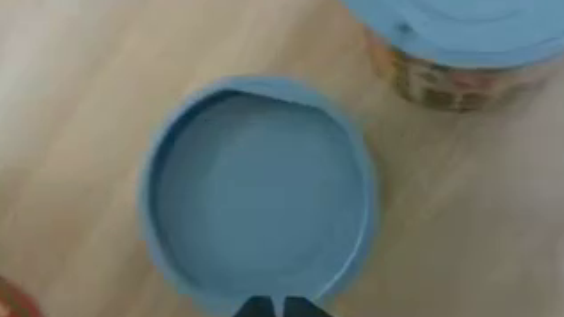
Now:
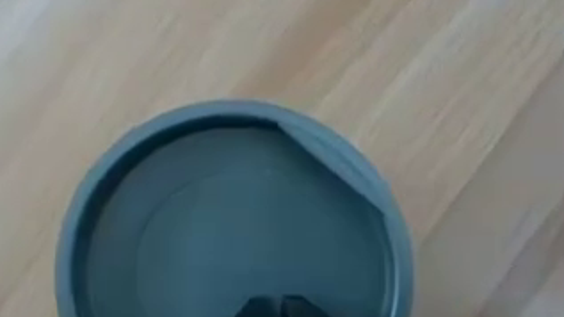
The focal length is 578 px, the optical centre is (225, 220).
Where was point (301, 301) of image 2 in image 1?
on the gripper
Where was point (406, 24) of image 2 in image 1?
out of view
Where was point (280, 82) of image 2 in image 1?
out of view
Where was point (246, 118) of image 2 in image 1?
moved
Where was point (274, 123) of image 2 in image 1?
moved
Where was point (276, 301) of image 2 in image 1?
on the gripper
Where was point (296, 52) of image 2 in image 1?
out of view
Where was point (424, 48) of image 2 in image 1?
out of view
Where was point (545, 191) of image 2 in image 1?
out of view
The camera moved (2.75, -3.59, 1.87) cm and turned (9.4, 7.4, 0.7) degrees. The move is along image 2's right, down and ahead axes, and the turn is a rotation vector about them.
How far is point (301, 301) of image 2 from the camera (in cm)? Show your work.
In image 1: it moves with the camera, so can't triangulate
Depth ≈ 10.1 cm
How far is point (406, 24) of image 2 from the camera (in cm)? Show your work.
In image 1: out of view, so can't triangulate
Depth ≈ 16.4 cm
